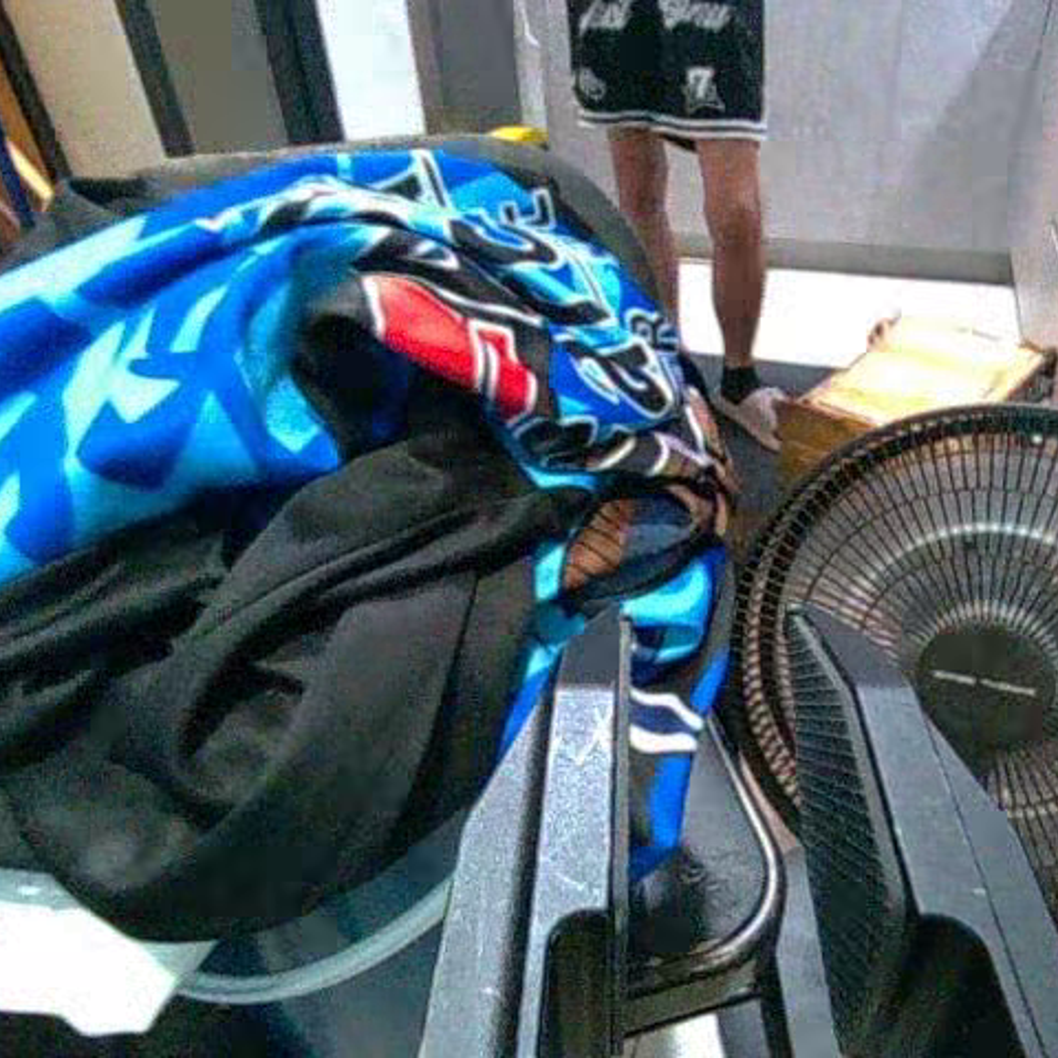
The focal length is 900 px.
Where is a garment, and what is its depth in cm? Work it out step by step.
Position in the image: (294, 457)
Edge pixels: (135, 216), (405, 846)
Apparent size = √((405 - 135)² + (846 - 216)²) = 685 px
Physical size ≈ 18.4 cm
Depth = focal length · physical size / apparent size = 900 · 18.4 / 685 = 24.2 cm
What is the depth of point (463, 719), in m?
0.230
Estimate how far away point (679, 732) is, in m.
0.289
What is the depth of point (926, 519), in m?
0.603
